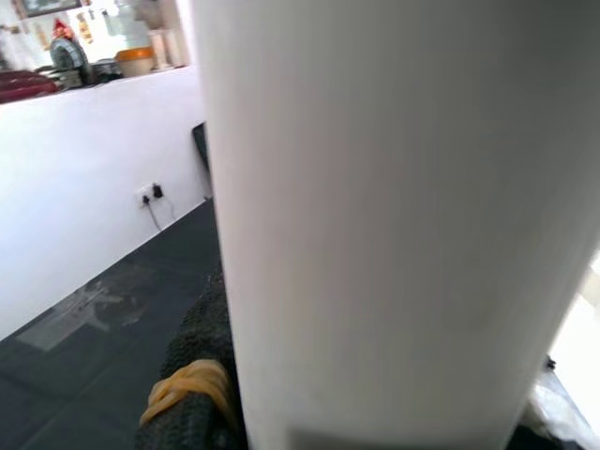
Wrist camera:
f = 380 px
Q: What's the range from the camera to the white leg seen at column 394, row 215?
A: It's roughly 4.4 cm from the lens.
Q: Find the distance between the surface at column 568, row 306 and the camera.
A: Estimated at 5.7 cm.
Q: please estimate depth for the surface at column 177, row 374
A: Close to 6.7 cm.
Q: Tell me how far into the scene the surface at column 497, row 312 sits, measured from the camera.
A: The camera is 5.0 cm from the surface at column 497, row 312.
